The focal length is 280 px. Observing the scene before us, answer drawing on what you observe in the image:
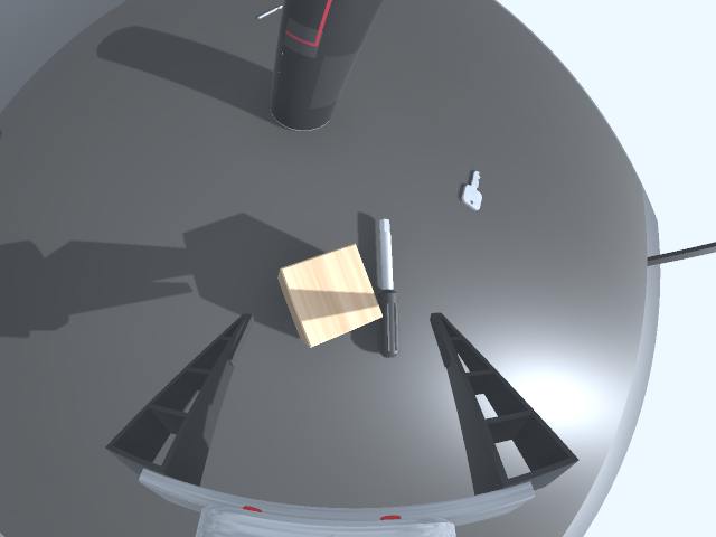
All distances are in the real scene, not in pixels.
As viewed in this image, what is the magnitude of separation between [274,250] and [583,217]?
42.8 centimetres

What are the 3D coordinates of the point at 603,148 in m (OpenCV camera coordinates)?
(0.571, -0.280, 0.433)

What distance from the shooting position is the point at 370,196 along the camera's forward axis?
0.21 meters

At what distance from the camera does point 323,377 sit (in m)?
0.18

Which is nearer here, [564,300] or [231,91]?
[231,91]

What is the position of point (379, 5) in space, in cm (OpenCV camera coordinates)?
(1.1, -13.7, 10.0)

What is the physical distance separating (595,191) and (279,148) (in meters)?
0.52

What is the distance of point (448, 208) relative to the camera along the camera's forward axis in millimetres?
235

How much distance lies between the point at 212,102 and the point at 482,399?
350 millimetres

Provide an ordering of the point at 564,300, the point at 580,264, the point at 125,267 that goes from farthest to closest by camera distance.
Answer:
the point at 580,264
the point at 564,300
the point at 125,267

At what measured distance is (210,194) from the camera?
0.17 m

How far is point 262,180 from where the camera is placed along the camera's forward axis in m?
0.19

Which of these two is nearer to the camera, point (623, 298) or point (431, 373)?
point (431, 373)

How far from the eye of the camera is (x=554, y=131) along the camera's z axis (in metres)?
0.34

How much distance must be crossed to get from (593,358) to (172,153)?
21.49 inches

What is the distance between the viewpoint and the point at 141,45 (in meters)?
0.16

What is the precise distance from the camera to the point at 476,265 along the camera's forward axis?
236 mm
